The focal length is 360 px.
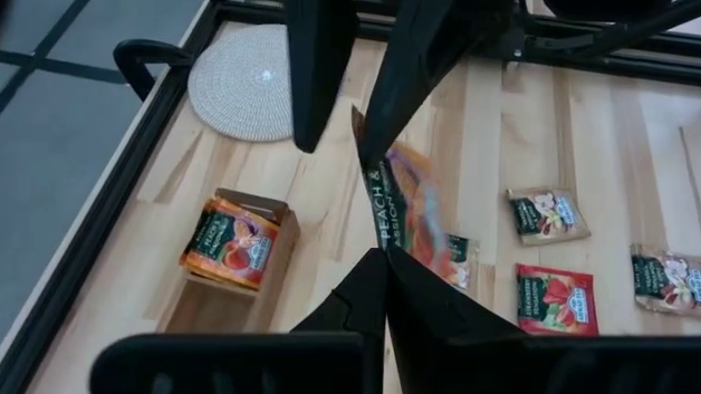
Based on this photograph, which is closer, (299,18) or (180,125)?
(299,18)

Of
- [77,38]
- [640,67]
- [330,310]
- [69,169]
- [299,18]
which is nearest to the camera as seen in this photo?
[330,310]

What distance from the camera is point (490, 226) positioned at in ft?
1.25

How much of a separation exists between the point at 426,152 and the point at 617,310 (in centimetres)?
24.8

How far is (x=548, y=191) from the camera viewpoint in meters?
0.40

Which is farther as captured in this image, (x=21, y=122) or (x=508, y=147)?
(x=21, y=122)

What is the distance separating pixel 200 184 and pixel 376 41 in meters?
0.31

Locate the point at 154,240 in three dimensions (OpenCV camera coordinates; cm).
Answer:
(-20.6, 4.6, 38.0)

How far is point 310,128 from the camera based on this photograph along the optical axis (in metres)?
0.12

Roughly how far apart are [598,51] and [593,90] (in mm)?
50

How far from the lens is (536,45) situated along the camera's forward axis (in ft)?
1.55

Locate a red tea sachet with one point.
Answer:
[413,215]

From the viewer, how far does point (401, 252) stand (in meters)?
0.10

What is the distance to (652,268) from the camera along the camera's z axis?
35.5 cm

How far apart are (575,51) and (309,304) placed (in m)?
0.46

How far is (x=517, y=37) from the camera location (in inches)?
18.57

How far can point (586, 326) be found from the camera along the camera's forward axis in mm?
332

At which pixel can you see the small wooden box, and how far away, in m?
[236, 249], 0.322 m

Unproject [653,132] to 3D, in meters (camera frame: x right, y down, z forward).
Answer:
(0.370, -0.079, 0.435)
